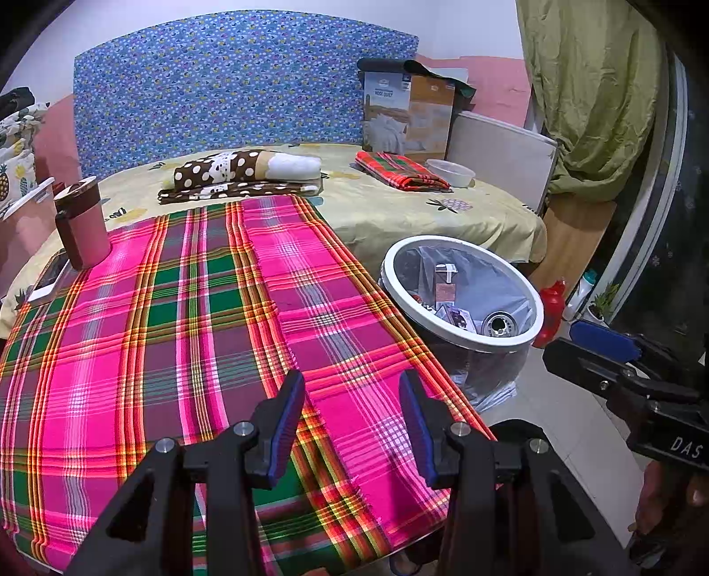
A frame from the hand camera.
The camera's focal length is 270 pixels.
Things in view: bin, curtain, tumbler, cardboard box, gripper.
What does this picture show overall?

Black gripper jaws reach toward a plaid-covered surface in a room with a bed, a rubbish bin and a green curtain.

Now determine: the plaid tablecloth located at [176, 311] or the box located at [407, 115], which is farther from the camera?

It's the box.

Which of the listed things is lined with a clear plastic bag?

Bin

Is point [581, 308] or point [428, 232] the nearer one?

Point [428, 232], it seems.

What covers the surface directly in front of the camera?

It is covered with a bright pink and green plaid cloth.

